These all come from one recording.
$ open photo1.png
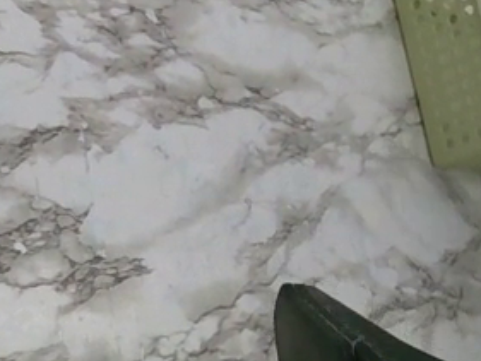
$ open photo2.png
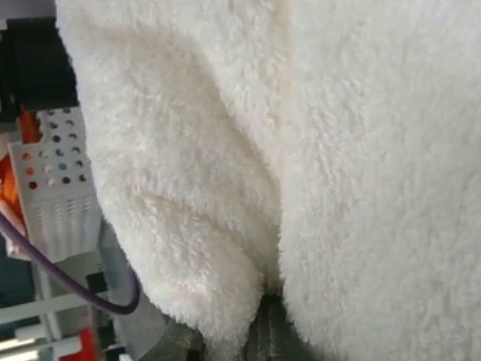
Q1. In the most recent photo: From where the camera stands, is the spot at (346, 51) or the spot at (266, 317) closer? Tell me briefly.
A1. The spot at (346, 51), I think.

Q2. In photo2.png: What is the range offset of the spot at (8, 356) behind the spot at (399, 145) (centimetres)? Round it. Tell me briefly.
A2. Something like 209 centimeters.

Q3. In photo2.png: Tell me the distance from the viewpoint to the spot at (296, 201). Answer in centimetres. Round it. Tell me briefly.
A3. Its depth is about 11 centimeters.

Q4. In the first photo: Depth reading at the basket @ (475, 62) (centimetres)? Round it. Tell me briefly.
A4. Estimated at 67 centimeters.

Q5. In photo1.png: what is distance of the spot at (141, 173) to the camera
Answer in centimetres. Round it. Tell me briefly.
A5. It's about 49 centimeters away.

